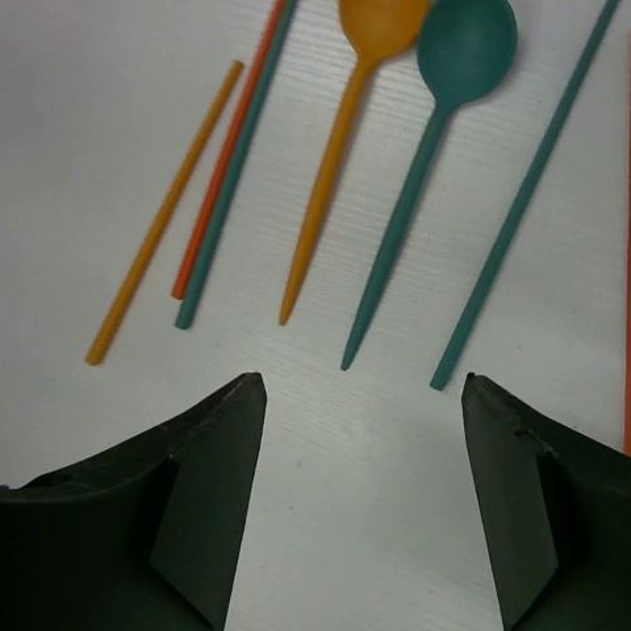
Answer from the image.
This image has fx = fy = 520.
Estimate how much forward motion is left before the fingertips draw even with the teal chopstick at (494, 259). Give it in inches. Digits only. 3
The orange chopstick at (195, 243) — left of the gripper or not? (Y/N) Y.
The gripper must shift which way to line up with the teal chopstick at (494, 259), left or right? right
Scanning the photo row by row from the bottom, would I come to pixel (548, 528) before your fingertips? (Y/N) Y.
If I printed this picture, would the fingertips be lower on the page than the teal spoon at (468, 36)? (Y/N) Y.
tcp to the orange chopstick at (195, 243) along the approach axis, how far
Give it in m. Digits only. 0.12
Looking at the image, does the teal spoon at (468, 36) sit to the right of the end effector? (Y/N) Y.
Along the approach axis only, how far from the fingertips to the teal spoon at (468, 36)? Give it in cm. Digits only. 14
